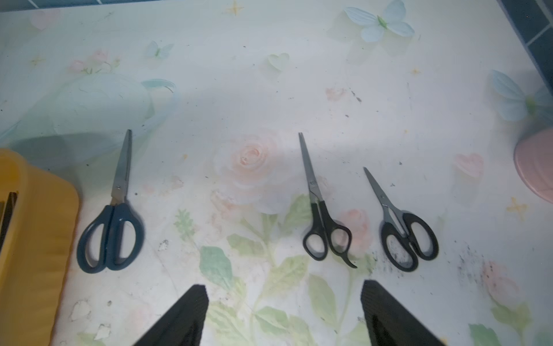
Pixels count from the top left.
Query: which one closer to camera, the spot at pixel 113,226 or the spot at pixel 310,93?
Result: spot at pixel 113,226
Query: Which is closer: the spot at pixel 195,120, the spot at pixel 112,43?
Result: spot at pixel 195,120
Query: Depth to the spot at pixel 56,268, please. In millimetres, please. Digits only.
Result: 204
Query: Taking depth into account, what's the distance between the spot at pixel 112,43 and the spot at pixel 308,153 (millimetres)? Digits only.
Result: 381
